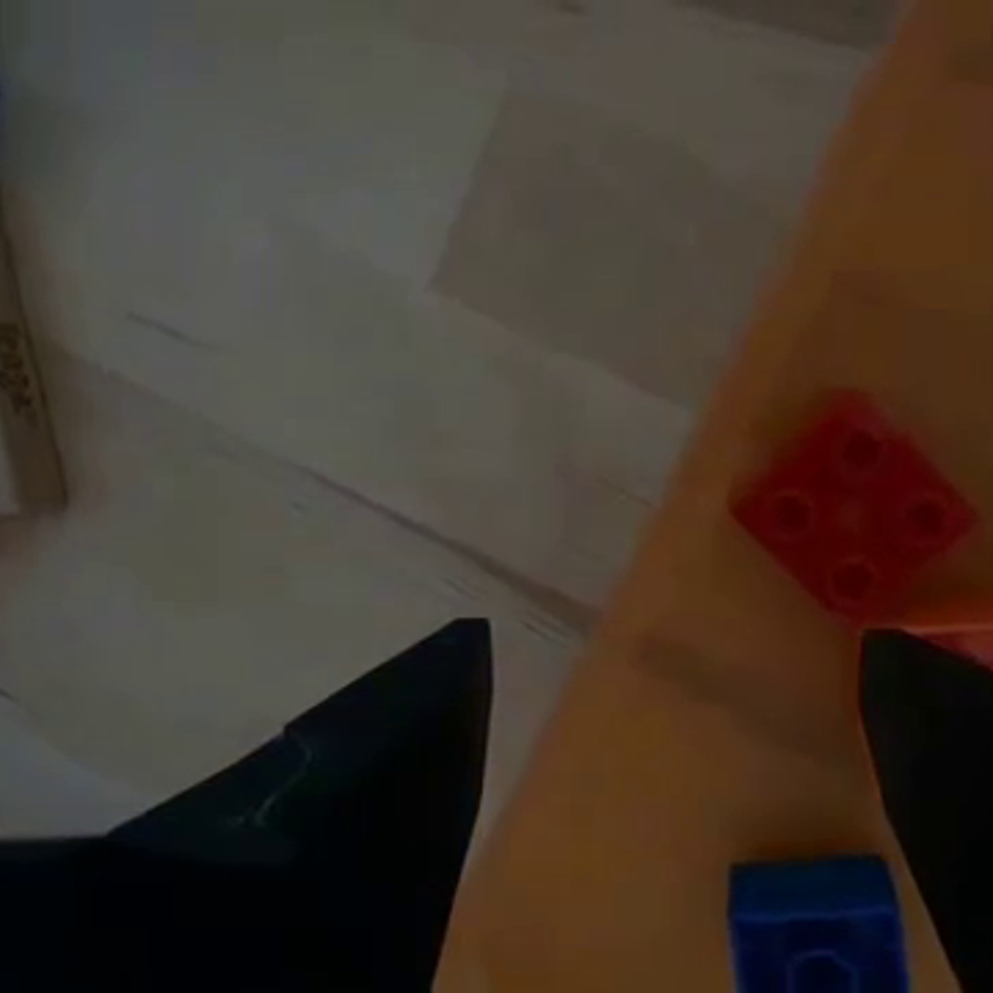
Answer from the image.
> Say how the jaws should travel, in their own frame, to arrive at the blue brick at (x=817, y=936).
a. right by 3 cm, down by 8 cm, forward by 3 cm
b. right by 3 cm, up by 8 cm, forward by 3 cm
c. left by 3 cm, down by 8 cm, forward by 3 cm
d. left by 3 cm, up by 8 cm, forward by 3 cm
a
